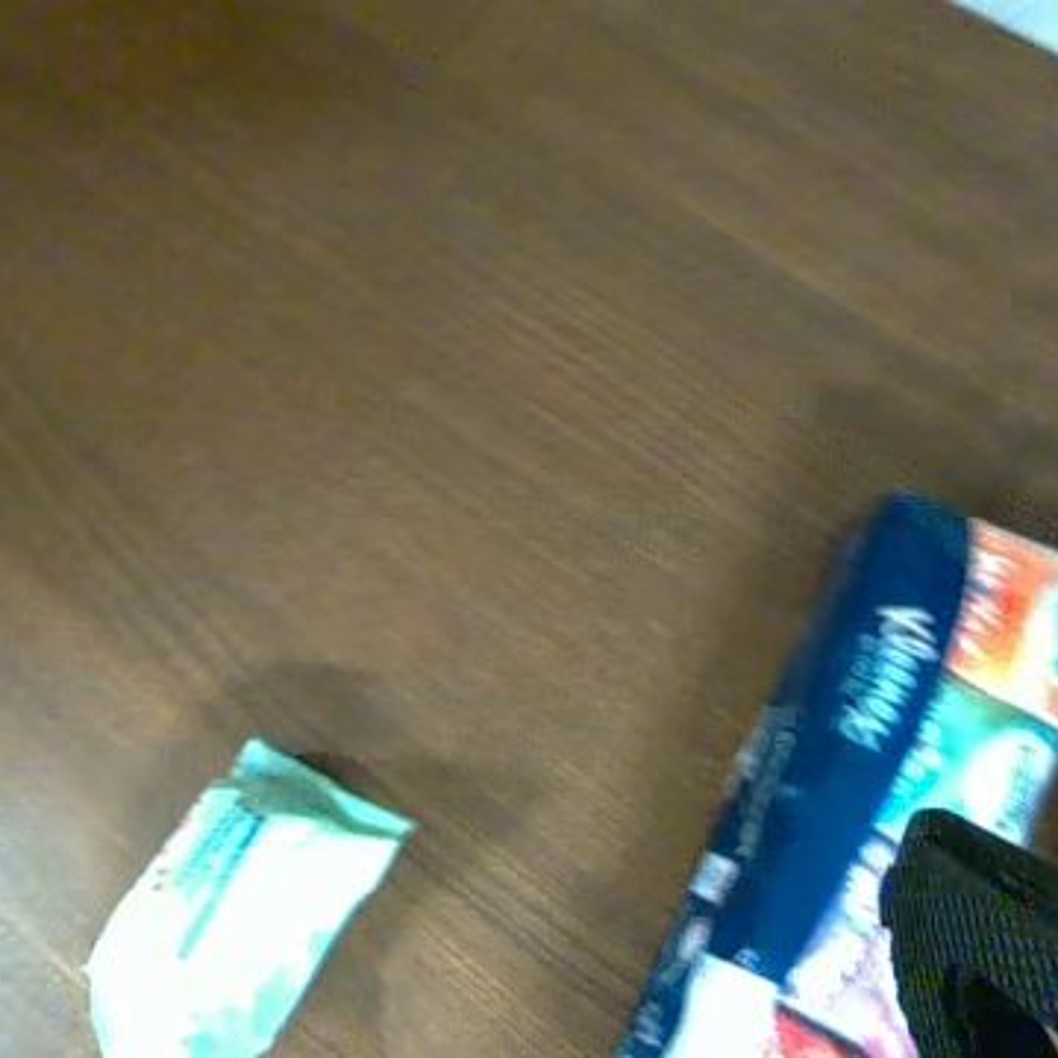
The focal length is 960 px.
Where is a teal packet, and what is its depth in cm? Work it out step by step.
Position in the image: (224, 927)
Endpoints: (148, 864), (312, 974)
Span in pixels = sqrt((312 - 148)**2 + (974 - 864)**2) = 197 px
Physical span ~ 6.4 cm
Distance = focal length * physical span / span in pixels = 960 * 6.4 / 197 = 31.2 cm
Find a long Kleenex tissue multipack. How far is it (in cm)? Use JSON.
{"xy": [924, 715], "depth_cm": 27.5}
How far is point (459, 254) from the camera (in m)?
0.396
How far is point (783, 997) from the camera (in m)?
0.261
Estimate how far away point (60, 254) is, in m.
0.416
